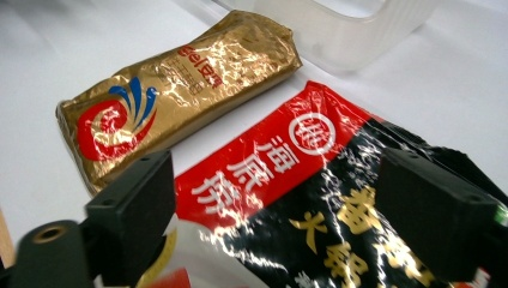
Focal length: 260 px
> length the crinkled gold foil snack packet please
Measure in inches. Tell me briefly.
It measures roughly 7.0 inches.
> For my lab report, what is the width of the crinkled gold foil snack packet in inches? Tell me briefly.
Somewhere near 2.4 inches.
> Depth reading at the crinkled gold foil snack packet in inches? Tell me briefly.
About 6.8 inches from the camera.
